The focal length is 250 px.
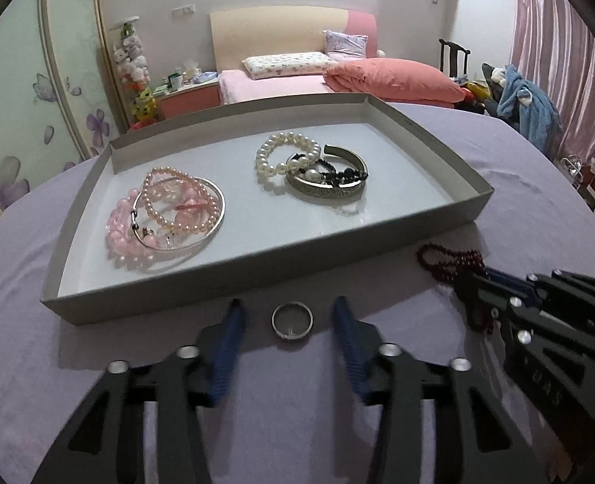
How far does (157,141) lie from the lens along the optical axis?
8.92 inches

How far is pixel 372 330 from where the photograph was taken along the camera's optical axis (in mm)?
96

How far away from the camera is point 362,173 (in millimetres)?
183

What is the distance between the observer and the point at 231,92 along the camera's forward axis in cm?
123.1

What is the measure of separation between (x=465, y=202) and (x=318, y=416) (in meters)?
0.15

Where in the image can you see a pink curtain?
(561, 47)

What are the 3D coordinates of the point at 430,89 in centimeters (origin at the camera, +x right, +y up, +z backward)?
(69.9, 78.7, -96.0)

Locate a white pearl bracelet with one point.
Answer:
[282, 159]

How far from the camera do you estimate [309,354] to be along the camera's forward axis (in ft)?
0.37

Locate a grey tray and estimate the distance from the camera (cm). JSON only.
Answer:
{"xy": [250, 279], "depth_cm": 12.3}

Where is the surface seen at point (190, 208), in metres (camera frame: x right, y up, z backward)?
(-0.075, 0.024, -0.161)

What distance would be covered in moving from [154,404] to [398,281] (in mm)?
152

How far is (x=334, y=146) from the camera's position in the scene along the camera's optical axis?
0.692ft

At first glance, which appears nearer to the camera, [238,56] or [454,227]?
[454,227]

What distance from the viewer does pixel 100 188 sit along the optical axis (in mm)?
184

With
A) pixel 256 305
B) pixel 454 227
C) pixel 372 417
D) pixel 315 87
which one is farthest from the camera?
pixel 315 87

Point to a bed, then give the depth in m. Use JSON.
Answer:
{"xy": [286, 82], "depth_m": 1.315}

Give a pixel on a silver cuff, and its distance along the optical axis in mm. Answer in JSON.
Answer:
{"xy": [331, 191], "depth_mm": 177}

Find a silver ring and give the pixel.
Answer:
(292, 320)

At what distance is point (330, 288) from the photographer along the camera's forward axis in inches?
5.32

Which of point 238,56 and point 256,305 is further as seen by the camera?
point 238,56

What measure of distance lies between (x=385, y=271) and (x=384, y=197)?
6.9 centimetres

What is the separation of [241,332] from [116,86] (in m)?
2.24
